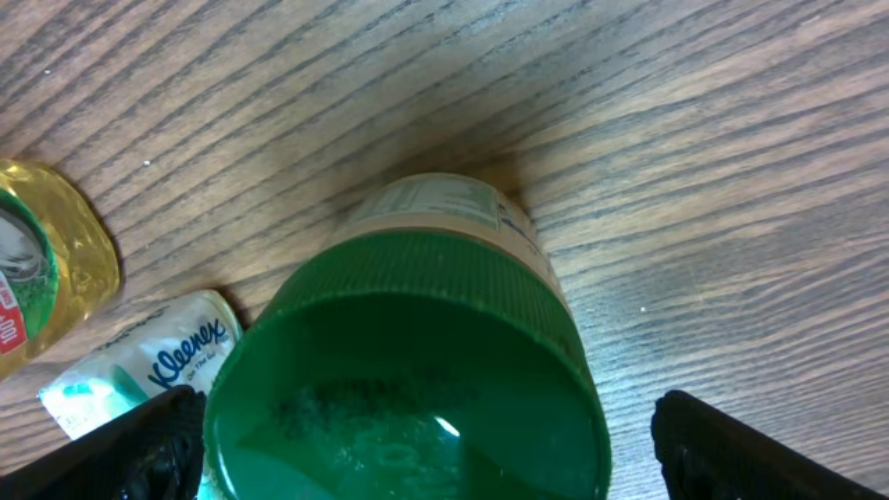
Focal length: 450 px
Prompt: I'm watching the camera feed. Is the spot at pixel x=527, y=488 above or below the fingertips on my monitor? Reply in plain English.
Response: In the image, the spot at pixel x=527, y=488 is below the fingertips.

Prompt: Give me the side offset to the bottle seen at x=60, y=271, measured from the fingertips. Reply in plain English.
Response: Looks like 11.6 cm left.

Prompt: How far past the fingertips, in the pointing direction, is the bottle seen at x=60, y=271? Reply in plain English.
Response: Estimated 4.8 cm.

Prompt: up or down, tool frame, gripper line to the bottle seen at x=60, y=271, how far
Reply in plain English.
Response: Moving 0.8 cm up aligns it.

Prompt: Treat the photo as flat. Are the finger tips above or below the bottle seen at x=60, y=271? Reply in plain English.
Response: In the photo, the finger tips are below the bottle seen at x=60, y=271.

